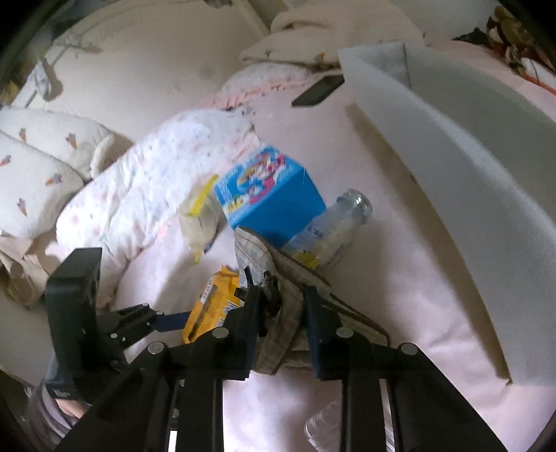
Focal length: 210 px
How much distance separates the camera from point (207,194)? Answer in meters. 0.244 m
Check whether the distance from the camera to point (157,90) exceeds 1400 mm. no
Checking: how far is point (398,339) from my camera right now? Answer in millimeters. 119 mm
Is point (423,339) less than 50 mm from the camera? no
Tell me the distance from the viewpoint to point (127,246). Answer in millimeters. 398 mm
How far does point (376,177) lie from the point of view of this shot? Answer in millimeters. 210 mm
